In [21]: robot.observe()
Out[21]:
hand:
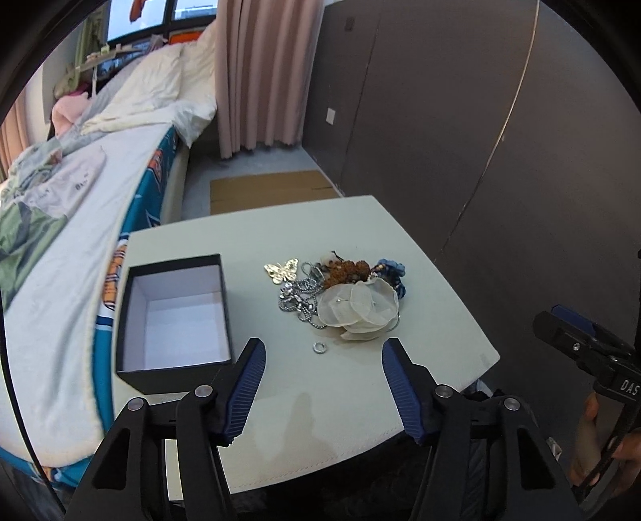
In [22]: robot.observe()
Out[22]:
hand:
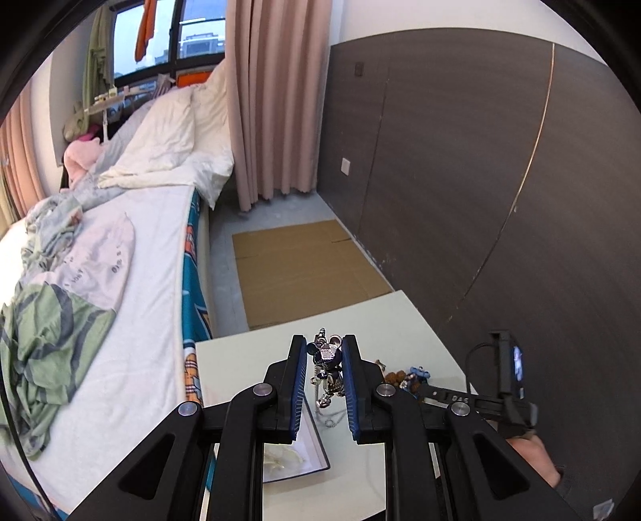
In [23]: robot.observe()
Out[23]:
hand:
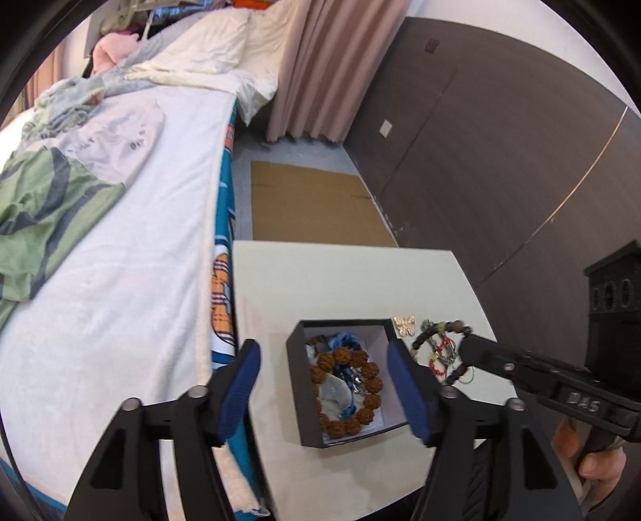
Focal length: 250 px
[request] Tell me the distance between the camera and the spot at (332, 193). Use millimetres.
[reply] 1274 millimeters
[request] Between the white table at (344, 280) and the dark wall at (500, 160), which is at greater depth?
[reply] the dark wall
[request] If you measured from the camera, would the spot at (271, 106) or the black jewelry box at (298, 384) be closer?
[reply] the black jewelry box at (298, 384)
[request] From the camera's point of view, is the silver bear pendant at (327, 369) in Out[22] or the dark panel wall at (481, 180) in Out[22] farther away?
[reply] the dark panel wall
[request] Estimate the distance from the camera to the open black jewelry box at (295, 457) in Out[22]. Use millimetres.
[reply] 279 millimeters
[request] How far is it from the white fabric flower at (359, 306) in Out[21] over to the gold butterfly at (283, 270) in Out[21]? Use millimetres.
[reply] 110 millimeters
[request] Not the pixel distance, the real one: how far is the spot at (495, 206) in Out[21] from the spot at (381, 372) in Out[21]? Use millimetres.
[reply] 577 millimeters
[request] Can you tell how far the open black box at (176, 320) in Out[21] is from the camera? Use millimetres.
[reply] 233 millimeters
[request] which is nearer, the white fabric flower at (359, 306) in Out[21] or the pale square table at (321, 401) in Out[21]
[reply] the pale square table
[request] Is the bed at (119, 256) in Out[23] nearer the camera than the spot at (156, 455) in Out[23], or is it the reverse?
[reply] the spot at (156, 455) in Out[23]
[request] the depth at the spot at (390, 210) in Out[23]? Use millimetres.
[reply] 1245 millimeters
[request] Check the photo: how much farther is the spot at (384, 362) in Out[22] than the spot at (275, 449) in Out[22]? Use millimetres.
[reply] 126 millimeters
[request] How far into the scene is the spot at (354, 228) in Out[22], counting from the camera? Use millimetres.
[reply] 1446 millimeters
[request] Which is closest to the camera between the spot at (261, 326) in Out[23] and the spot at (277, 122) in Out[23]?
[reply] the spot at (261, 326) in Out[23]
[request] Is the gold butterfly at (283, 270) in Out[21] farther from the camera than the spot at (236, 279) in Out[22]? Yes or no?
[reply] no
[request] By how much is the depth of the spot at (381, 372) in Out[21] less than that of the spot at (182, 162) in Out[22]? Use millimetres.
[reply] 773 millimeters
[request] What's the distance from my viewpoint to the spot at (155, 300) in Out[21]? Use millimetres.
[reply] 240 millimeters
